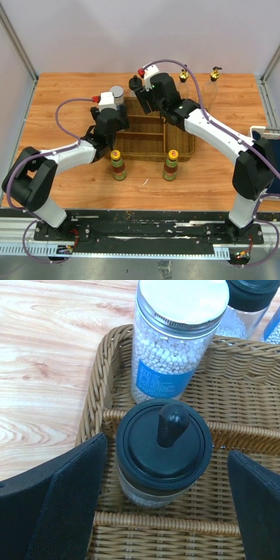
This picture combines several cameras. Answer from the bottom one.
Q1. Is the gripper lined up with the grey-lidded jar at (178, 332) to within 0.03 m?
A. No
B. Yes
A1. A

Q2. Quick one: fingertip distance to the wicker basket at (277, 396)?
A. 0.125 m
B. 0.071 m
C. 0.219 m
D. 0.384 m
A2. C

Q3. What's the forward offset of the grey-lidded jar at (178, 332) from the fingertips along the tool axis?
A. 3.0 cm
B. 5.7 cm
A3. B

